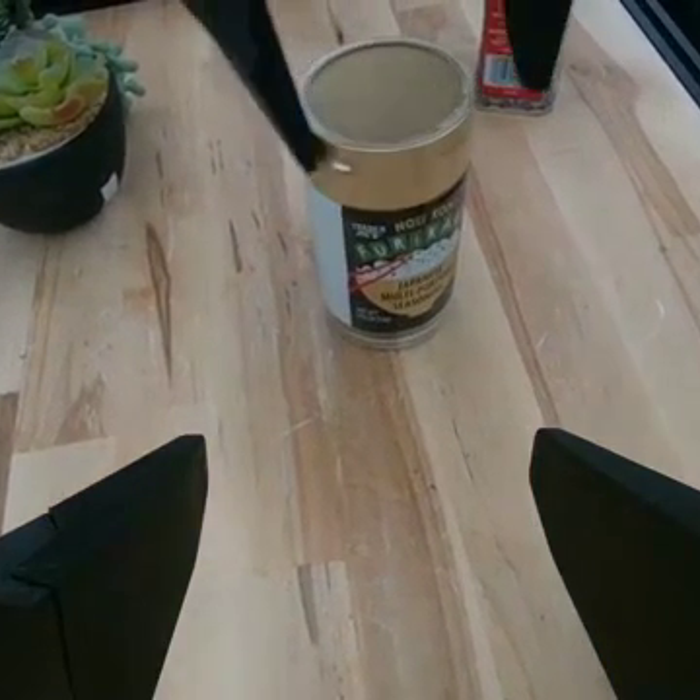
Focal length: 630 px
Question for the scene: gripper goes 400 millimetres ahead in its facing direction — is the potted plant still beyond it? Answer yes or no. no
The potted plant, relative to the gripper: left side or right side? Left!
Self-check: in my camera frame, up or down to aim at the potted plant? Up.
